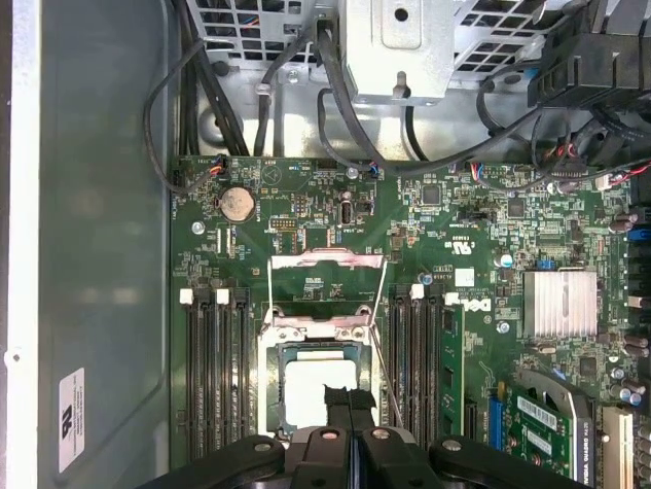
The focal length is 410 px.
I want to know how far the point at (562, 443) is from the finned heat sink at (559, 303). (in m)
0.094 meters
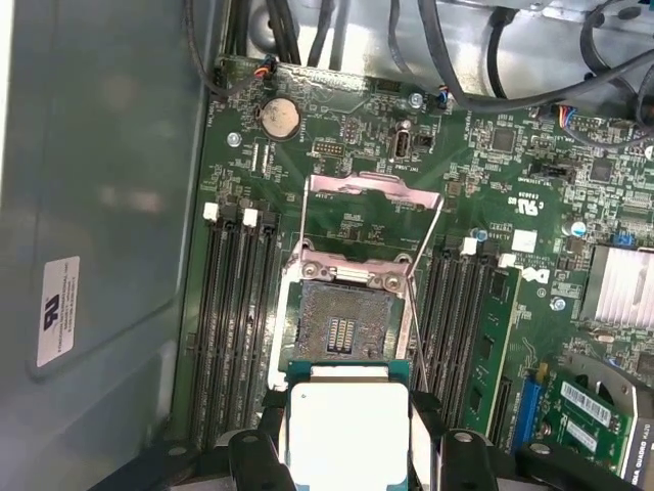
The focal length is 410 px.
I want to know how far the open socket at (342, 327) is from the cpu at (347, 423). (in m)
0.084 meters
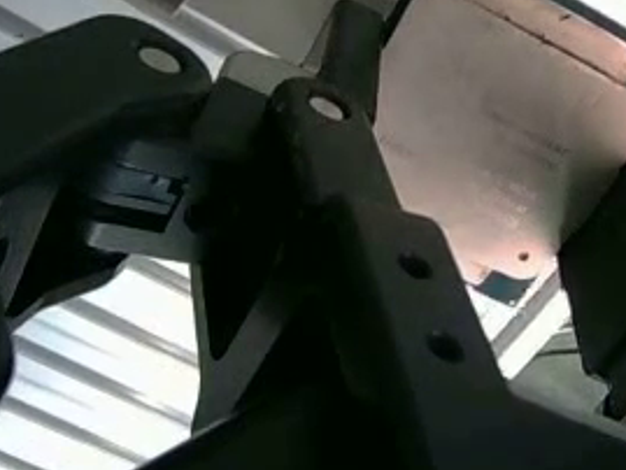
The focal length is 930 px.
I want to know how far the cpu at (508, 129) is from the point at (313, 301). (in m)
0.063 meters
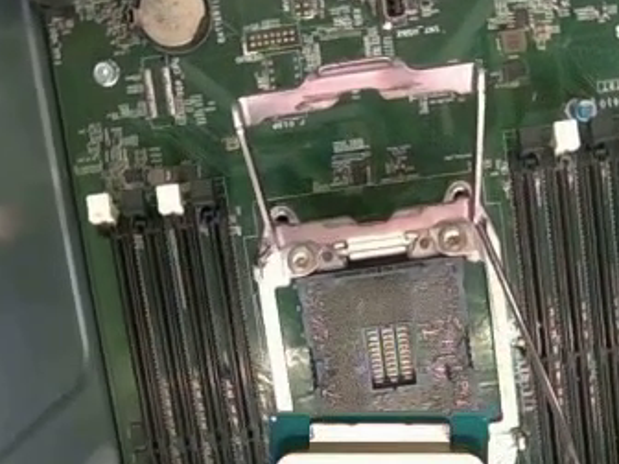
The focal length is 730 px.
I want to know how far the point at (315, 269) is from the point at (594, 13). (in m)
0.116 meters
